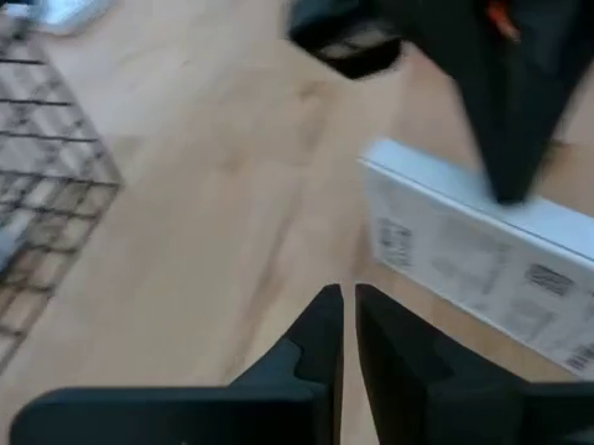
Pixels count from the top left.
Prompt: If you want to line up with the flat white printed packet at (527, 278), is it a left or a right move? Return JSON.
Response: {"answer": "right"}

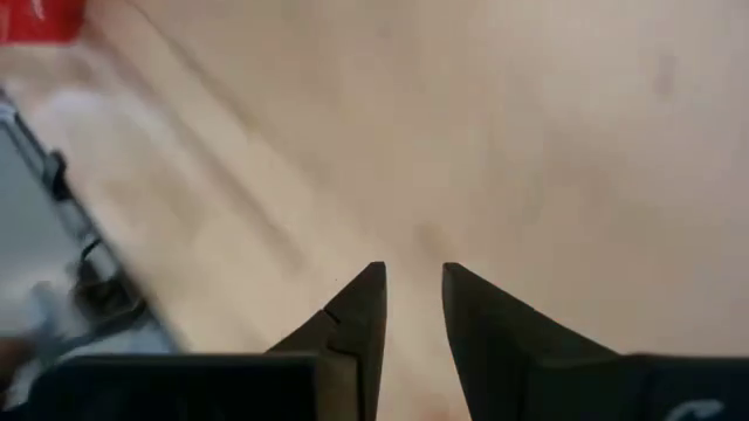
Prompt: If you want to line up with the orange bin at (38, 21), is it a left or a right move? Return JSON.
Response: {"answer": "left"}

